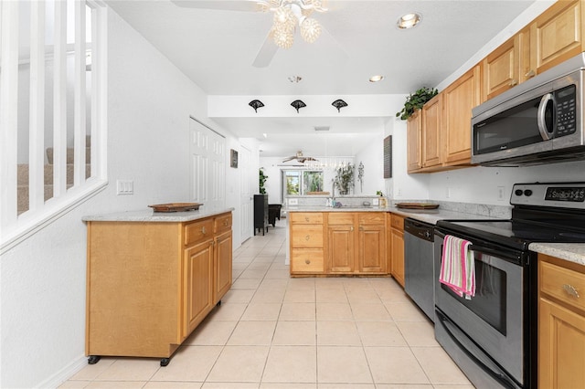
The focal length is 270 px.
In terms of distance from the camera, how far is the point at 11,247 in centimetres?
133

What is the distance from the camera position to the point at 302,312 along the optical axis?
2.47 m

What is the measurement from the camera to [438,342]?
6.45 ft

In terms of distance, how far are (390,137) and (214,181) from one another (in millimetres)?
2663

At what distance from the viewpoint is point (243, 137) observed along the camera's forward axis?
5.41 metres

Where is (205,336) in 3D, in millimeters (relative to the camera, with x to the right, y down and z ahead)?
(-670, 1091, 2070)

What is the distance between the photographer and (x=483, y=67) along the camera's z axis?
212 cm

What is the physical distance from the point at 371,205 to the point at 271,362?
8.88 ft

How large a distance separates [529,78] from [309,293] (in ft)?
8.31

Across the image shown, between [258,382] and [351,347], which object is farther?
[351,347]

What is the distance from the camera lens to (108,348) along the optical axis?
175 centimetres

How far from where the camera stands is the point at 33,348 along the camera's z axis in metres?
1.43

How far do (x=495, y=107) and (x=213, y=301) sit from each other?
2.54m

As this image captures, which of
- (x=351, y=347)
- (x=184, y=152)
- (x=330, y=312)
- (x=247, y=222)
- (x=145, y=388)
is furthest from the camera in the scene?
(x=247, y=222)

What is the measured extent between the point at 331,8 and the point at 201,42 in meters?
1.21

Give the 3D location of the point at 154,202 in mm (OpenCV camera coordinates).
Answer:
(-1290, 72, 2514)

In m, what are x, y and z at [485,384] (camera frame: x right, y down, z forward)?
(1.02, 1.01, 1.42)

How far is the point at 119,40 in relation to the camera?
2107 mm

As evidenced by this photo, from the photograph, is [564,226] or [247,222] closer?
[564,226]

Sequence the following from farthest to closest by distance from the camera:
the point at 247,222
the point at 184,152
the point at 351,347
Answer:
the point at 247,222
the point at 184,152
the point at 351,347

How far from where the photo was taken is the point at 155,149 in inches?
101

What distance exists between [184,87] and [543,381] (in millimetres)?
3649

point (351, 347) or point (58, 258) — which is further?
point (351, 347)
